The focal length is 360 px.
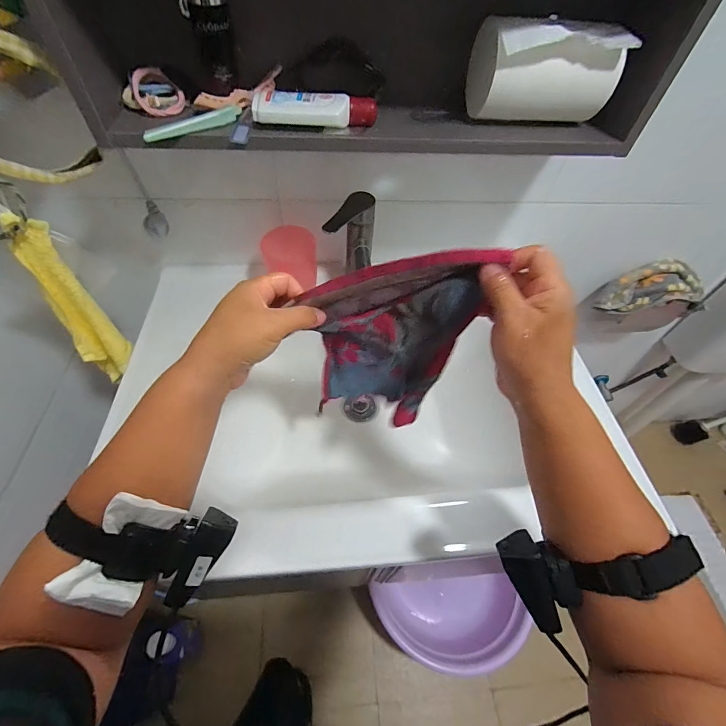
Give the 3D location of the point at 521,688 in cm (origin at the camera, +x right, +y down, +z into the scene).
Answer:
(42.9, 88.1, 96.3)

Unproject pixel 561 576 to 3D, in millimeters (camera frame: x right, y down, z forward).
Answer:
(151, 163, 271)

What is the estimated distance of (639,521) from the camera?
250 mm

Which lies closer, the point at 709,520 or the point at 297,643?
the point at 297,643

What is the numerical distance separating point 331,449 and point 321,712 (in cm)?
82.3

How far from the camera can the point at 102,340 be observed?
52.1cm

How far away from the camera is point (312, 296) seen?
31.6 cm

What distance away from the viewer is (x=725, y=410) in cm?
139.0

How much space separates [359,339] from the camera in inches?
15.01

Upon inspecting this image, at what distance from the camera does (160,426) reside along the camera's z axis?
0.848 feet

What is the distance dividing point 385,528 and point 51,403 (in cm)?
69.0

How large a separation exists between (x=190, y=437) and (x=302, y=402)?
426 mm

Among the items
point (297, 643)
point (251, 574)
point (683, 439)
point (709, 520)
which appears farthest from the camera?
point (683, 439)

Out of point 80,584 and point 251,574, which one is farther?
point 251,574

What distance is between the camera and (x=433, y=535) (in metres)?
0.420

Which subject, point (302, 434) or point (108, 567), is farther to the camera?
point (302, 434)

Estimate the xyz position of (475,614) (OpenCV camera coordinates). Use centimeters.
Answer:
(33.8, 75.6, 106.8)

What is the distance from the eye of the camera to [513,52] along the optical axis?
1.174ft

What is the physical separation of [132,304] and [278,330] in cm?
49.3

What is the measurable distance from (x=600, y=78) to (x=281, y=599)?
1.312 metres

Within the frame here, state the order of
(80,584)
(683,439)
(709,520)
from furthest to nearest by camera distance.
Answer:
(683,439)
(709,520)
(80,584)

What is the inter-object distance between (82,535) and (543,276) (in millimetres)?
381

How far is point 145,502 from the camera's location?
0.251m
